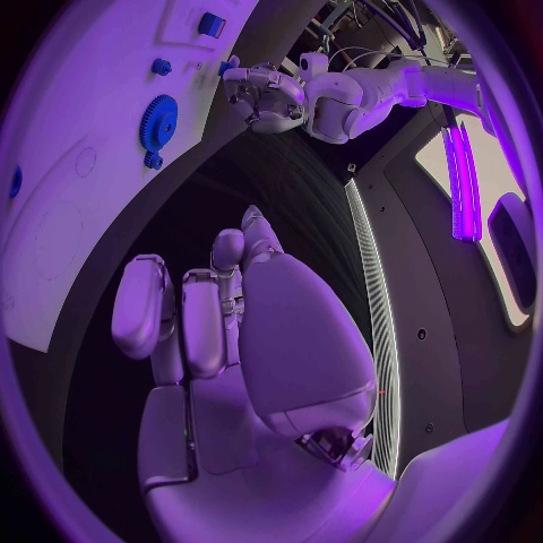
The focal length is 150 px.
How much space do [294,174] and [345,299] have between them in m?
1.045

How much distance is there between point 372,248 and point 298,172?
3.840 feet

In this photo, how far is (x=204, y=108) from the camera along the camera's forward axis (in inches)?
8.09

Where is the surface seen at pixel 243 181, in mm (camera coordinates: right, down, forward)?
(-148, -450, 885)

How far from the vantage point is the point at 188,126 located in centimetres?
19.8

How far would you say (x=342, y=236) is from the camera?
59.84 inches

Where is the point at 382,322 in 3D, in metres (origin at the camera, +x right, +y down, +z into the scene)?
(1.110, 0.397, 1.193)

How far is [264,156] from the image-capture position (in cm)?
117.6

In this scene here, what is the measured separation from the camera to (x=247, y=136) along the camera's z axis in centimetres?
116.4

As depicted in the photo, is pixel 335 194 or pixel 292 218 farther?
pixel 335 194

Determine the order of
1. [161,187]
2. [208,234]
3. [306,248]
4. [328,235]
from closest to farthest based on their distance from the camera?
[161,187] < [208,234] < [306,248] < [328,235]

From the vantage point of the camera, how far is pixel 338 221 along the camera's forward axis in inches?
64.48

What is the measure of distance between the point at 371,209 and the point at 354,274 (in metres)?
1.136

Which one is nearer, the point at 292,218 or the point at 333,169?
the point at 292,218

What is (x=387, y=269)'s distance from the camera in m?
1.400

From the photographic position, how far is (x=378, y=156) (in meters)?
2.022

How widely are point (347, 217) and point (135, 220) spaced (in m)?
2.277

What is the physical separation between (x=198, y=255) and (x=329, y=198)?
5.747 feet

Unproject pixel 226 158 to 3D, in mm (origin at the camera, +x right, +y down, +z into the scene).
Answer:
(-266, -590, 876)

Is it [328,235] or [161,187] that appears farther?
[328,235]

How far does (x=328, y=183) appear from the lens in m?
2.032

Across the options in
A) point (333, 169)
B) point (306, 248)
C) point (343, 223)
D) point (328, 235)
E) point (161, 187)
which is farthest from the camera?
point (333, 169)

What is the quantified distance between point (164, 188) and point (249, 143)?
1154mm
